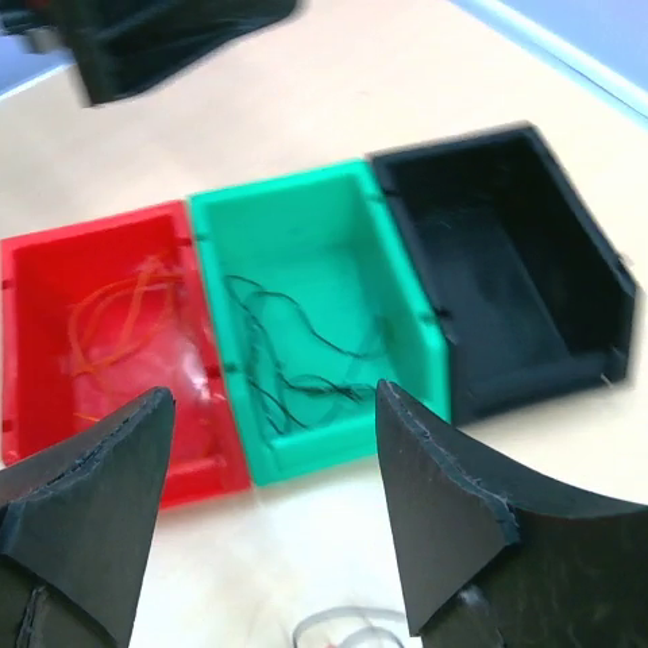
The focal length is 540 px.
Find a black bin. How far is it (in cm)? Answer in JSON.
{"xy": [533, 293], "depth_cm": 38.8}
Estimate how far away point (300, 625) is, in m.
0.301
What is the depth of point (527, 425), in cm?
34.7
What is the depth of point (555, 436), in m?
0.343
